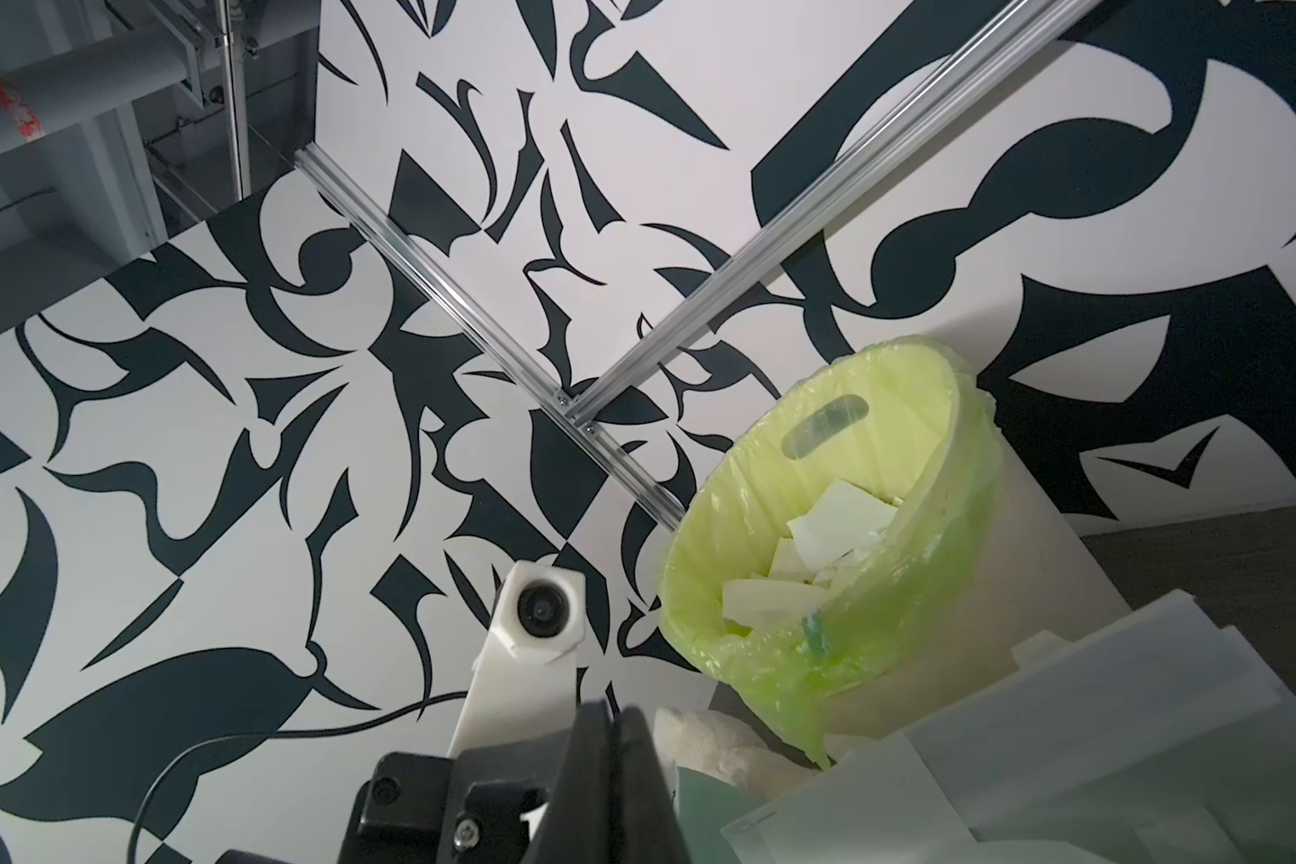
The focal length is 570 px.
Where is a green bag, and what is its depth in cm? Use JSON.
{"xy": [890, 423], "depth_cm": 48.6}
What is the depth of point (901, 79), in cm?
42.4
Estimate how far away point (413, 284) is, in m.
0.86
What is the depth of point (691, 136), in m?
0.53
